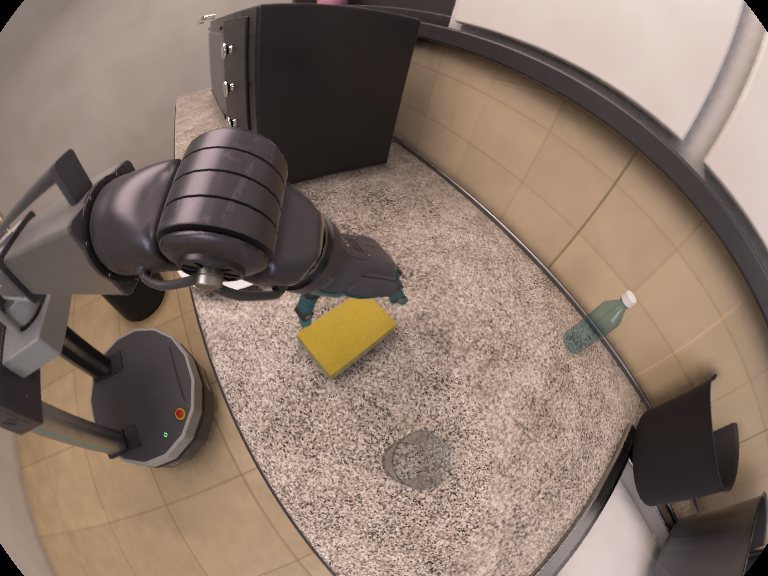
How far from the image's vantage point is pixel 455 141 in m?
0.672

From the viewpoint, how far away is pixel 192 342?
1186mm

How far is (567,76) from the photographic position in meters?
0.321

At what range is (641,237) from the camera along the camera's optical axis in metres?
0.373

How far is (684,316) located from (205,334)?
890mm

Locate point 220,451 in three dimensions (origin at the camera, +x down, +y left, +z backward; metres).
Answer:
(0.722, 0.722, -0.931)

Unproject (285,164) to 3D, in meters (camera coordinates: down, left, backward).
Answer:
(-0.071, 0.056, -0.142)

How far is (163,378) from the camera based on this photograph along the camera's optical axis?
0.835 m

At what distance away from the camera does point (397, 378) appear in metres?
0.395

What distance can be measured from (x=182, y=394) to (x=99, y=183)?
1.049 metres

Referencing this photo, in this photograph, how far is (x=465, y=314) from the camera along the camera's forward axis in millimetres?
486

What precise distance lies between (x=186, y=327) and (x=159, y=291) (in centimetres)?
29.4

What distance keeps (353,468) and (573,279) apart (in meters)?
0.597

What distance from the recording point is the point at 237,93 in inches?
18.84

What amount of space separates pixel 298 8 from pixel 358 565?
2.763 ft

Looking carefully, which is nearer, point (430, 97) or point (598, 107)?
point (598, 107)

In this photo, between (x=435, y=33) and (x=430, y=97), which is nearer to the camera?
(x=435, y=33)

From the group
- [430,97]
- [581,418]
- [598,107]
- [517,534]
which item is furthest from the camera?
[430,97]

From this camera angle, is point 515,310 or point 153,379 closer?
point 515,310

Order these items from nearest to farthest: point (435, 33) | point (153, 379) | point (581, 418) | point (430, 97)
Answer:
point (581, 418)
point (435, 33)
point (430, 97)
point (153, 379)

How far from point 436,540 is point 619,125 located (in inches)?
27.48

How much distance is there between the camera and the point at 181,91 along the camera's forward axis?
47.96 inches

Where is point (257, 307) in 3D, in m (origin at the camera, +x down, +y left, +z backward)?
(0.032, 0.205, -0.418)
